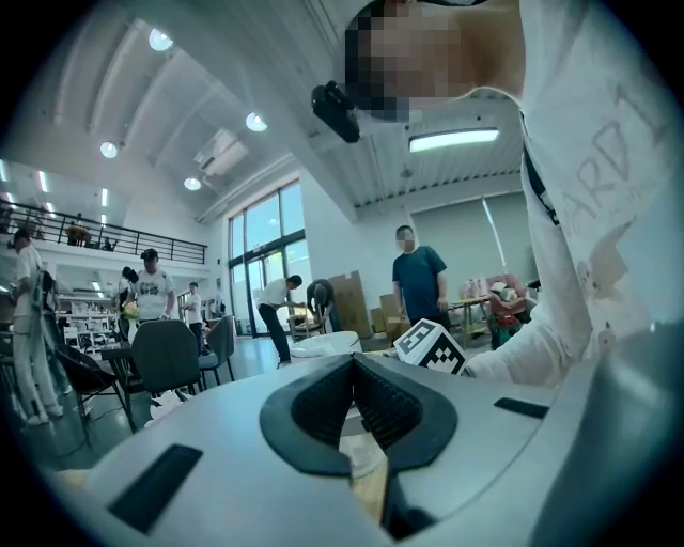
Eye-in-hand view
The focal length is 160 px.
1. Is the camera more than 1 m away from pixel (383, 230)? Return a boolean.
true
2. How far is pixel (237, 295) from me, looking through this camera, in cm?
439.8 cm
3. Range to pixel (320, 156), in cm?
172.9 cm
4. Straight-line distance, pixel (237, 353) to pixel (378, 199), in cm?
453.9 cm
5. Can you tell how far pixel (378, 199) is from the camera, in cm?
329.6 cm
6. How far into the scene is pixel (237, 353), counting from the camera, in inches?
114.0 in
